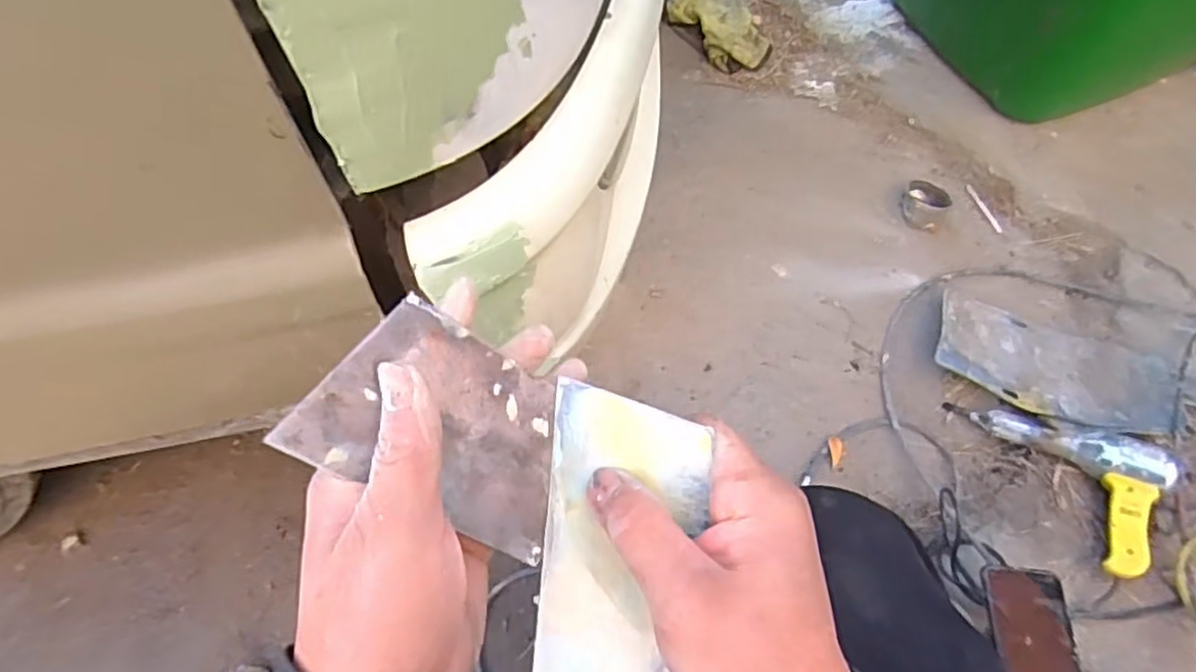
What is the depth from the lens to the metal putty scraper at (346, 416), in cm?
29.7
